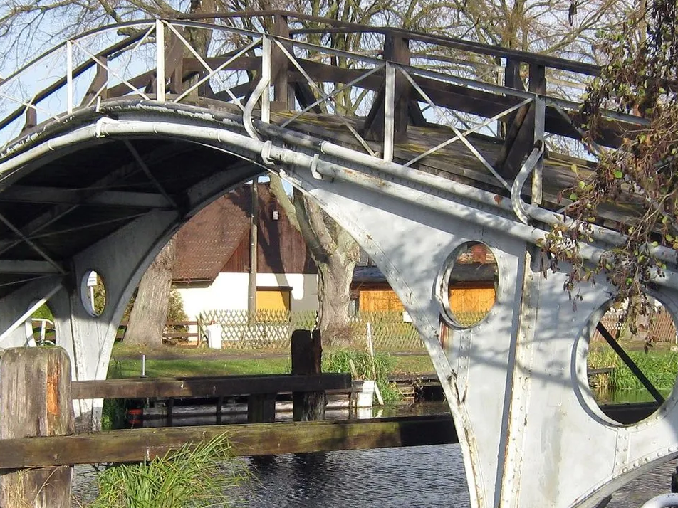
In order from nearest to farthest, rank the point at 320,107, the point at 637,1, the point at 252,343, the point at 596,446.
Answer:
the point at 637,1
the point at 596,446
the point at 320,107
the point at 252,343

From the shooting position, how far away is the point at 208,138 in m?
14.2

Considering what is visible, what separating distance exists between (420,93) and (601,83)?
10.5 ft

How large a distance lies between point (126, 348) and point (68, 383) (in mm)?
28309

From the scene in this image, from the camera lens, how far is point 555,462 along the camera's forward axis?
1114 centimetres

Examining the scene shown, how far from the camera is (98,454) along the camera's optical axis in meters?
11.5

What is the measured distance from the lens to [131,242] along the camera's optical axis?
71.6ft

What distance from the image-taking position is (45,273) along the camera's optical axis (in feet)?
74.5

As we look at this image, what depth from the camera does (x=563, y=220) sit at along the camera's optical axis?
961 centimetres

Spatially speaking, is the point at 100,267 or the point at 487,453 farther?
the point at 100,267

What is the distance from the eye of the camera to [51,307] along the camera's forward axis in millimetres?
23393

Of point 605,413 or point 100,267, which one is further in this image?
point 100,267

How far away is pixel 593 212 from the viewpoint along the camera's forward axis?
31.3ft

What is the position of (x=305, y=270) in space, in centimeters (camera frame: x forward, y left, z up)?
(6273, 148, -70)

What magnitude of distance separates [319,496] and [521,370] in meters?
7.11

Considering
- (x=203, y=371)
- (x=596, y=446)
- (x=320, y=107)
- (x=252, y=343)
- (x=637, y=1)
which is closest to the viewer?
(x=637, y=1)

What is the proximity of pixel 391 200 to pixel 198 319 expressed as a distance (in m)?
36.2

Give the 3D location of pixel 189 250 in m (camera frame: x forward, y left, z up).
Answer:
(59.57, 6.23, 0.13)

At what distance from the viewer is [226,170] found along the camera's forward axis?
19.6 m

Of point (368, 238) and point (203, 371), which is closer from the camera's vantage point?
point (368, 238)

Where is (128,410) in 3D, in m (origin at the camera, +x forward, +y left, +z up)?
(23.26, 3.43, -2.56)

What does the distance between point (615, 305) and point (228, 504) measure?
458 cm

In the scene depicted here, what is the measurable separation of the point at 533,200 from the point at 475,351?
4.32ft
